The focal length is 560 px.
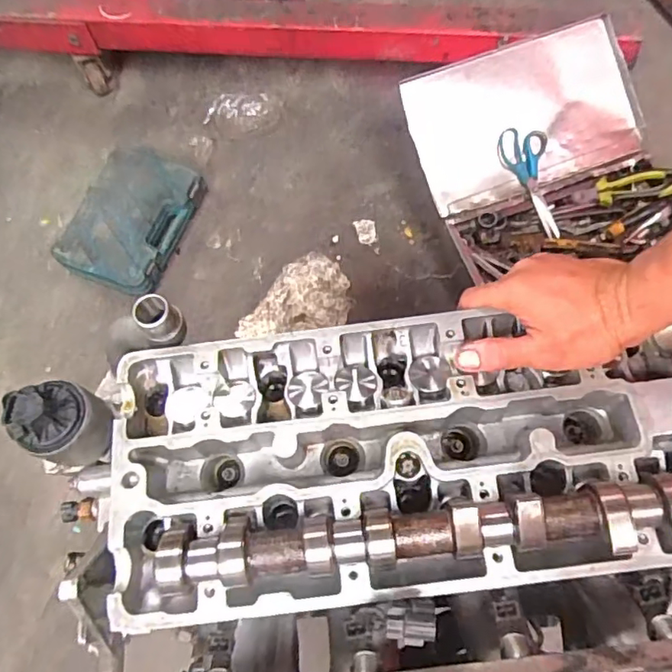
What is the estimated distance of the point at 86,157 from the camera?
118.9 centimetres

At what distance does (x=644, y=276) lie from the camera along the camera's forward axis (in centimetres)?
34.8

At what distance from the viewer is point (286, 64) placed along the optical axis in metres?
1.172

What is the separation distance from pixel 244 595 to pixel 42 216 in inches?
39.87

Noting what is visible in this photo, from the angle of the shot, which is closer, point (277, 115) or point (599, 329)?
point (599, 329)

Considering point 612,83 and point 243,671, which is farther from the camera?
point 612,83

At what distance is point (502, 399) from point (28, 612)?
87.7cm

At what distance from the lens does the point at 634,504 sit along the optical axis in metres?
0.352

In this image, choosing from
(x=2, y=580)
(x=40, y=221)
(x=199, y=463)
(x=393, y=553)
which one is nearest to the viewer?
(x=393, y=553)

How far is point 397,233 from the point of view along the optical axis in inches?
42.14

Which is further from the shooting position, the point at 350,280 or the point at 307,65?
the point at 307,65

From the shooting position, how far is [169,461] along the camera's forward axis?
431 millimetres

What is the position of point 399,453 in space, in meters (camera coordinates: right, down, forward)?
(0.044, 0.082, 0.385)

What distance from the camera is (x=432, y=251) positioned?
42.03 inches

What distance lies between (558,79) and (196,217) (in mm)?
705

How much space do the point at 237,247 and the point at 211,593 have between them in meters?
0.809

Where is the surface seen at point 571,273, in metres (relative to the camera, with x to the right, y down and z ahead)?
(0.165, -0.044, 0.389)

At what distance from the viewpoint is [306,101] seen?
1.197 meters

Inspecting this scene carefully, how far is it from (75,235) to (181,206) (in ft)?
0.649

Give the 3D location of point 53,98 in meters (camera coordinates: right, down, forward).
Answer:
(-0.621, -0.522, 1.220)

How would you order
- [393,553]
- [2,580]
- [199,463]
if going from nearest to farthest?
[393,553], [199,463], [2,580]

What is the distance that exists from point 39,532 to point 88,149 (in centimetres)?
77.8

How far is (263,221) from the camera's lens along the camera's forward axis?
1.113m
